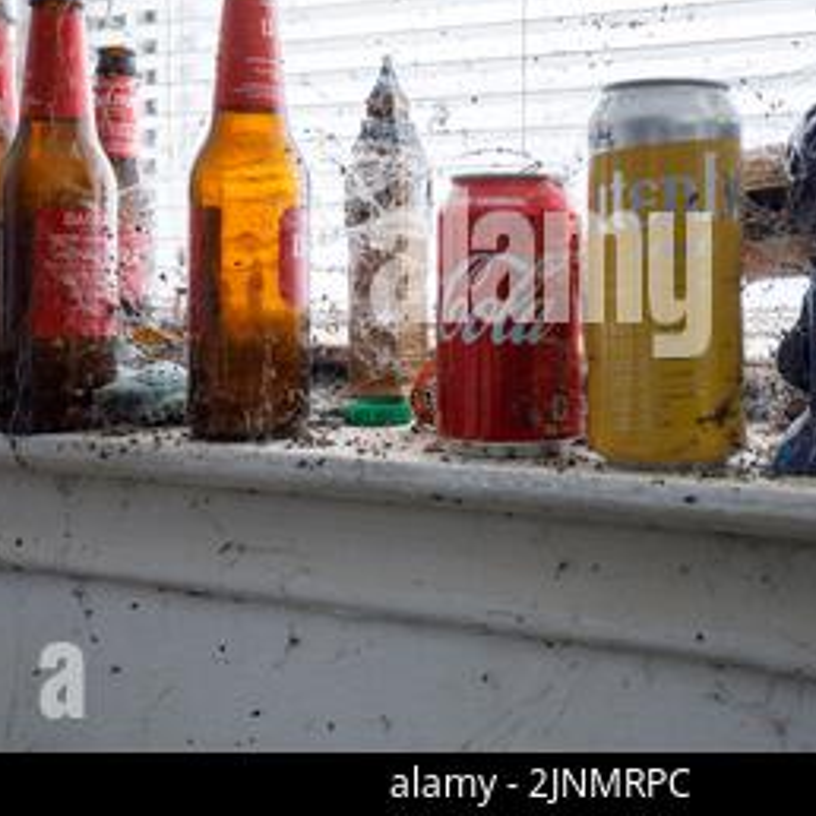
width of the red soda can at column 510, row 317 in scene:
6.2 centimetres
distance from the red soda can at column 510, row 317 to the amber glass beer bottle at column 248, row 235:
14.1 centimetres
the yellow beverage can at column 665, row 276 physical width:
6.4 centimetres
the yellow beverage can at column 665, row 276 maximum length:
16.0 centimetres
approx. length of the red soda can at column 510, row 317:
12.2 centimetres
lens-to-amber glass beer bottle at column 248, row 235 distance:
88.7 centimetres
